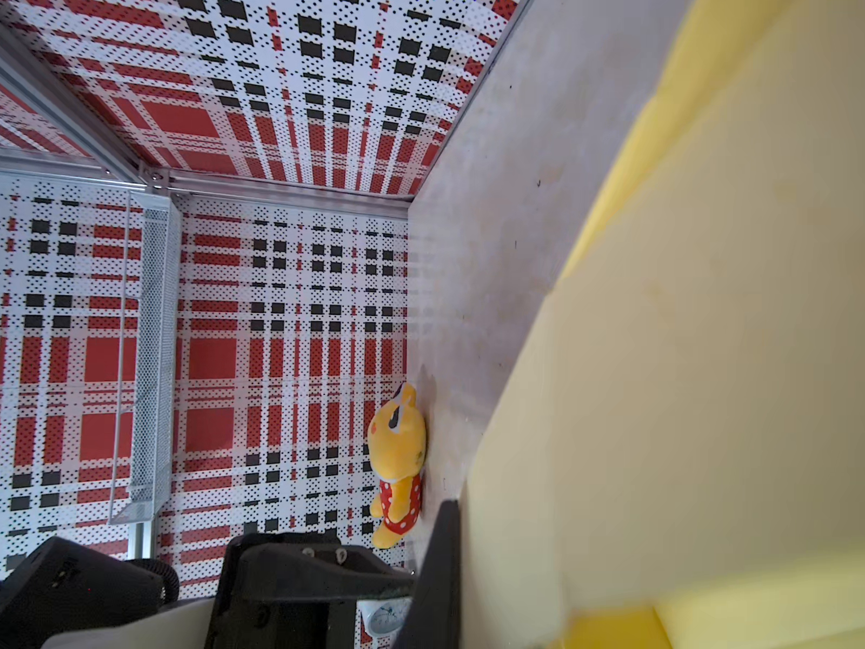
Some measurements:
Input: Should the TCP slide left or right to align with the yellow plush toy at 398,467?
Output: Left
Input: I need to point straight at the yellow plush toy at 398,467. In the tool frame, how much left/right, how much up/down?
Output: 7.6 cm to the left, 30.4 cm down
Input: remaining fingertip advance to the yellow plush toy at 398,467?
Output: 29.3 cm
